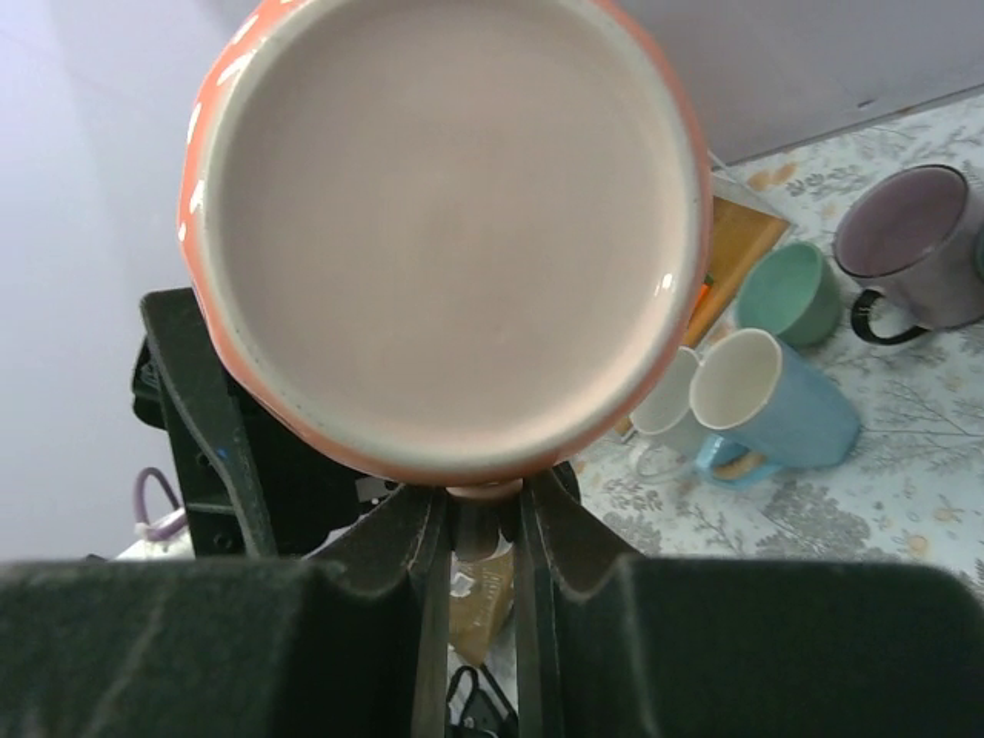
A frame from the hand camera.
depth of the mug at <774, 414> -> about 416 millimetres
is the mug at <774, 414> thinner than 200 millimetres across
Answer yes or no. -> yes
